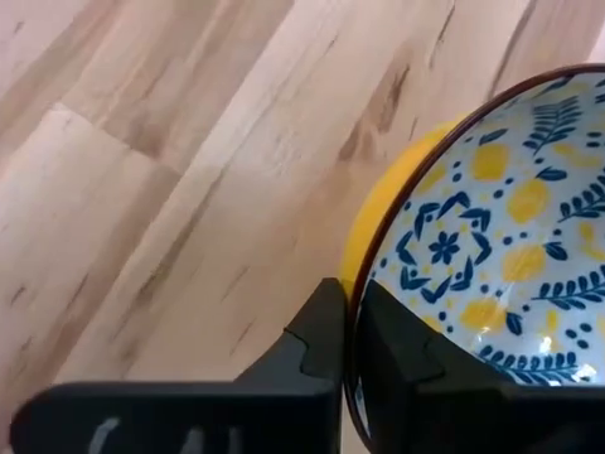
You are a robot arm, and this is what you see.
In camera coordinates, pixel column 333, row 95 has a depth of 154 mm.
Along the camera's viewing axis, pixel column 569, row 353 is 136 mm out.
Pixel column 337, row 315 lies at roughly 81 mm from the camera.
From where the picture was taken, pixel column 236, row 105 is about 143 mm away.
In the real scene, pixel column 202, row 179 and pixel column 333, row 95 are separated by 59 mm, point to point.
